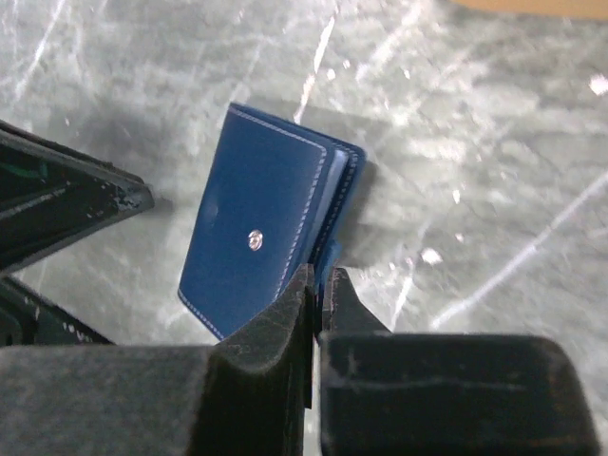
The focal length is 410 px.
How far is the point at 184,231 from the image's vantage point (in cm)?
23.8

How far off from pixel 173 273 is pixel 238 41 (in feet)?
0.432

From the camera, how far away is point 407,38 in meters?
0.177

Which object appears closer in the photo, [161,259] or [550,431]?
[550,431]

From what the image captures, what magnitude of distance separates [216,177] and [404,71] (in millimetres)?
99

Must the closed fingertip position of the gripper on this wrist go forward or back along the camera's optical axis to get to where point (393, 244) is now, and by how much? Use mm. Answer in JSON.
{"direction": "forward", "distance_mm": 39}

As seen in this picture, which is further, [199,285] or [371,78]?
[199,285]

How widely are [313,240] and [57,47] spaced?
215mm

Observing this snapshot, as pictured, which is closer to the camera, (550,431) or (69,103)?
(550,431)

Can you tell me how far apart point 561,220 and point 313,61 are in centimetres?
13.2

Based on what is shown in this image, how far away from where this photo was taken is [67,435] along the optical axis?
31 mm

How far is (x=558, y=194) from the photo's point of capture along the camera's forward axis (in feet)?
0.518

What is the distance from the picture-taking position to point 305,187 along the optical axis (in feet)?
0.541

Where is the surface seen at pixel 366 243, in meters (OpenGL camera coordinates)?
(0.030, -0.007, -0.194)

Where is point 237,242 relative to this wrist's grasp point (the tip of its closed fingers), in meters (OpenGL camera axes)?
(-0.038, 0.011, -0.041)

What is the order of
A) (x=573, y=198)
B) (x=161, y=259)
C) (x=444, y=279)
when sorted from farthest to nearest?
1. (x=161, y=259)
2. (x=444, y=279)
3. (x=573, y=198)

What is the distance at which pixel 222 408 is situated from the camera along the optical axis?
0.127 feet

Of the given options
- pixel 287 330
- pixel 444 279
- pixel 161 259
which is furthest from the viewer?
pixel 161 259

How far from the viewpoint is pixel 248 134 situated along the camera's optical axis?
0.185 meters

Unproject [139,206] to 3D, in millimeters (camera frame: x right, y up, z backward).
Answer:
(-84, 11, -220)

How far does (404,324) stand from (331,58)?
5.10 inches

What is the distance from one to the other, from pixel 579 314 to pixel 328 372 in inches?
6.69

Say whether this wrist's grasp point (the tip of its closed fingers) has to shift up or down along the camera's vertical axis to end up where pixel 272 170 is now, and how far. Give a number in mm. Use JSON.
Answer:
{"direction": "up", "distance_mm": 42}

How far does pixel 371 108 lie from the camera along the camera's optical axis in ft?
0.612

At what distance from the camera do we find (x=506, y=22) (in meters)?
0.160

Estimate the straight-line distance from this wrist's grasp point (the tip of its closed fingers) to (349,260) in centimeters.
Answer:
5.1

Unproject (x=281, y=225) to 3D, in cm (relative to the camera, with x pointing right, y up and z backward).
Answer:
(-0.9, 0.1, -17.3)
